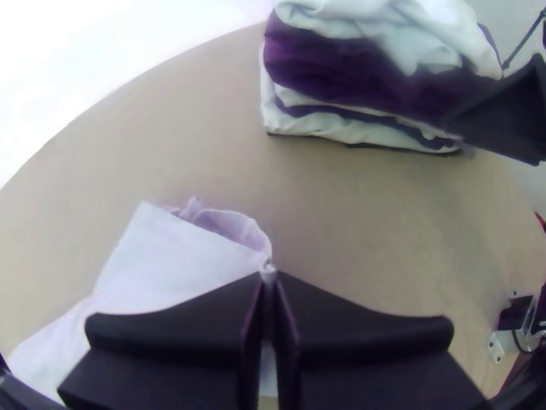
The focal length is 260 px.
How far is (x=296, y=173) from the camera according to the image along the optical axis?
300 millimetres

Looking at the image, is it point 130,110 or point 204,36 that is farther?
point 204,36

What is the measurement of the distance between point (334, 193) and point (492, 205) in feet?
0.959

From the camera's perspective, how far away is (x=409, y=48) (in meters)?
0.199

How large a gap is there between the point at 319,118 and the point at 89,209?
29.5 cm

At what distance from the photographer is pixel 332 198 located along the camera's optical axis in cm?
29.2

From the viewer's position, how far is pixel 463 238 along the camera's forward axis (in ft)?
0.953

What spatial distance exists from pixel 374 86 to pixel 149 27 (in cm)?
42.4

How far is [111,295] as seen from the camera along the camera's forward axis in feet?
0.696

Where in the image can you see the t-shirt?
(164, 261)

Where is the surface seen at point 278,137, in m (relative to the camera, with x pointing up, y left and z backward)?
(0.084, -0.007, -0.317)

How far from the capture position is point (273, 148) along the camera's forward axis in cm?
31.0

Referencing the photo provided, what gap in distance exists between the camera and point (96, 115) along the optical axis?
312 millimetres

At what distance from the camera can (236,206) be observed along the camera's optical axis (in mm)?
278

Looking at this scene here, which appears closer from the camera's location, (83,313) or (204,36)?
(83,313)

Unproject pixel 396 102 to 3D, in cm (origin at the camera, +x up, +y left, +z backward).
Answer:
(10.9, -13.0, -23.9)

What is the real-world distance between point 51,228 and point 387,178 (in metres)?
0.438

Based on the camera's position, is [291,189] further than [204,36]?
No
